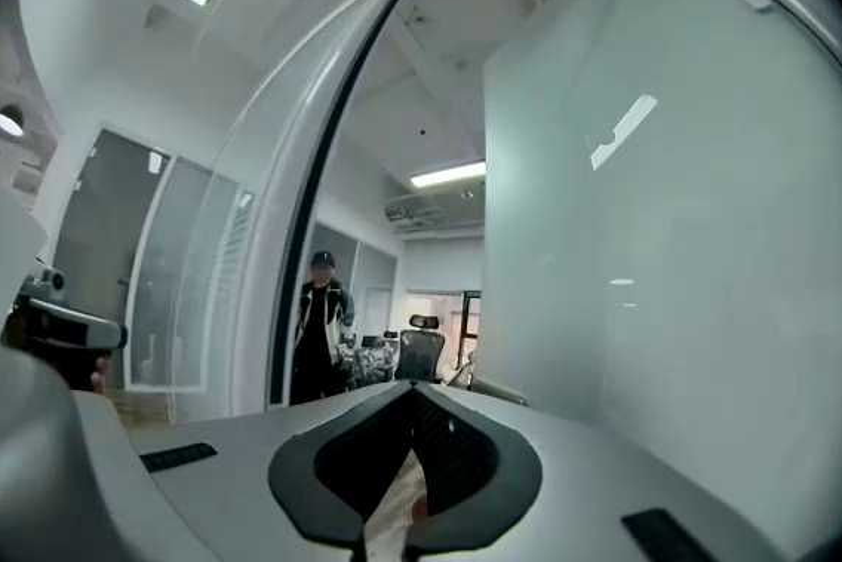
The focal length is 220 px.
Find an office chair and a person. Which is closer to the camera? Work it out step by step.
Office chair: at (418, 352), depth ≈ 238.8 cm
Person: at (317, 329), depth ≈ 163.2 cm
Comparison: 163.2 < 238.8
Answer: person
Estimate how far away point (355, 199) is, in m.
3.599
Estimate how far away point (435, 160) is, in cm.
342.1
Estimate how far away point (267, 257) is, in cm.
26.7
